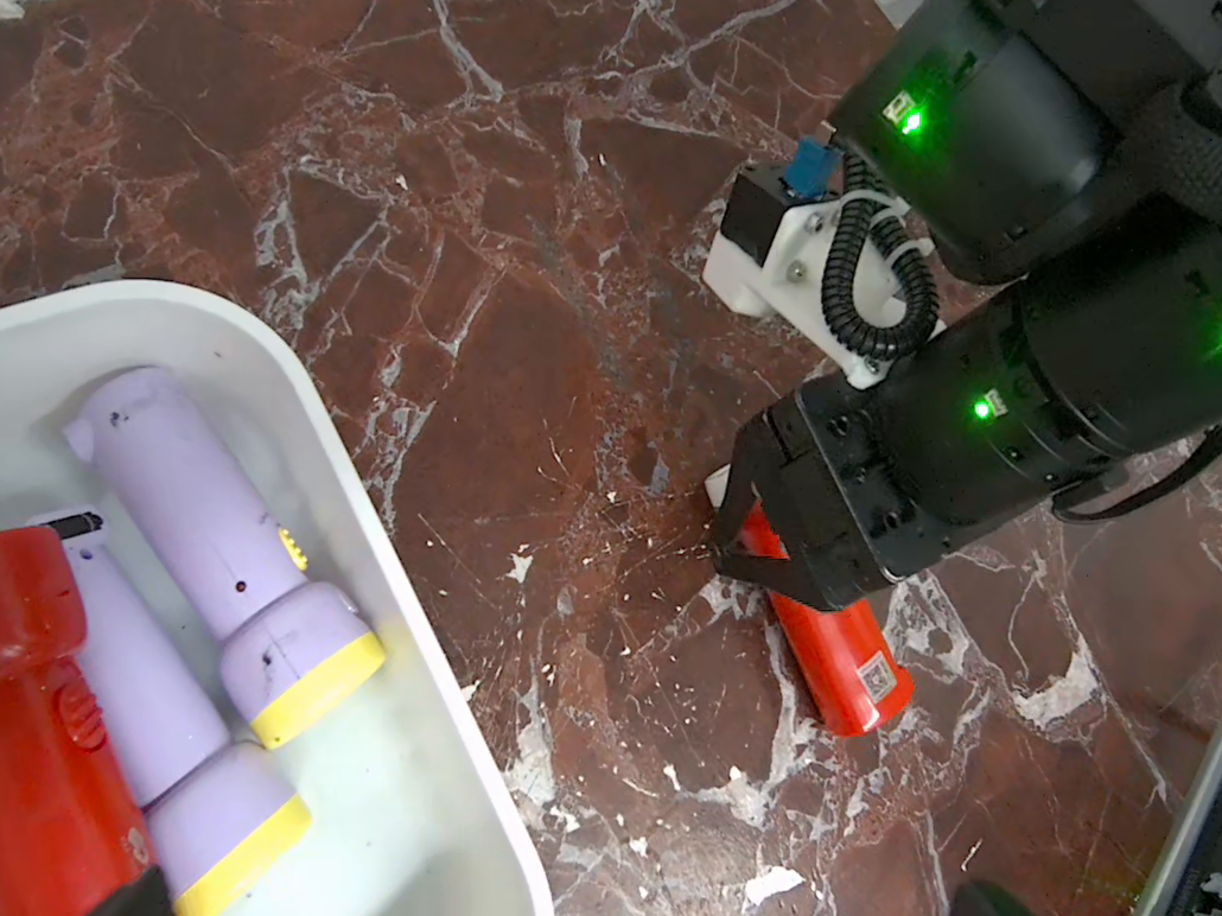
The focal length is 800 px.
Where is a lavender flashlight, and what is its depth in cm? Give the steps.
Location: (304, 648)
Opposite edges: (91, 392), (331, 706)
Span in pixels = √((331 - 91)² + (706 - 392)²) = 395 px
Physical span ≈ 12.0 cm
Distance = focal length · physical span / span in pixels = 800 · 12.0 / 395 = 24.3 cm
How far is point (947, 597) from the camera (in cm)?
39.6
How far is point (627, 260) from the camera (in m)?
0.384
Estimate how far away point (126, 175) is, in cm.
31.1
